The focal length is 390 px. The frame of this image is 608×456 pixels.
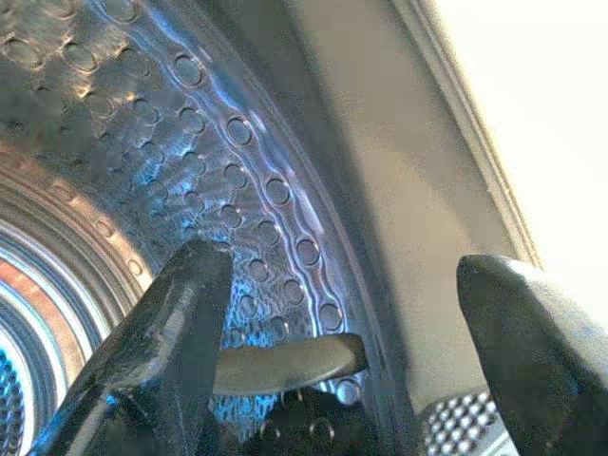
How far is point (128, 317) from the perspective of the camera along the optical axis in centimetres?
6.8

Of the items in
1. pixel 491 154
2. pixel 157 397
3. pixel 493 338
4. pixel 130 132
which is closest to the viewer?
pixel 157 397

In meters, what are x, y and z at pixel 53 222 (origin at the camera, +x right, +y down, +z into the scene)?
(-0.294, -0.005, 0.445)

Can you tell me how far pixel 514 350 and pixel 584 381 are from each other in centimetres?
1.4

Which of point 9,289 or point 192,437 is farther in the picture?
point 9,289

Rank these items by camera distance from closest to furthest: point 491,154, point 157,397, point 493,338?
1. point 157,397
2. point 493,338
3. point 491,154

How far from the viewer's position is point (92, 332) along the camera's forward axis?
484 mm

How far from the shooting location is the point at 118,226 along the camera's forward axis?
0.452 meters

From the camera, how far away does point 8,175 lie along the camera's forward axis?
0.397 m

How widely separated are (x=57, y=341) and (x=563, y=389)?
0.554 m

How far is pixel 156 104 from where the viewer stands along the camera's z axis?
0.319m

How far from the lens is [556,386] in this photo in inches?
2.44

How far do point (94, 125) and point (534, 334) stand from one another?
398 mm

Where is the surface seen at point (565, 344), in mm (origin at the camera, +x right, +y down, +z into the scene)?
(41, 19, 61)

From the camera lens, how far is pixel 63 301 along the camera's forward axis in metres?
0.471

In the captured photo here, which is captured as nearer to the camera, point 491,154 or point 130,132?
point 491,154

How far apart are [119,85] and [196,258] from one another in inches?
11.47

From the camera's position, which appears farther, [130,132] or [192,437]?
[130,132]

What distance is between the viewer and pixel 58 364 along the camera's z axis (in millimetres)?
477

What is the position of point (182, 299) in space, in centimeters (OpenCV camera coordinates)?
(-2.2, 1.3, 6.7)

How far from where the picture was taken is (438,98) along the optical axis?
0.151 meters

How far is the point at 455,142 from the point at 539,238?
56 mm
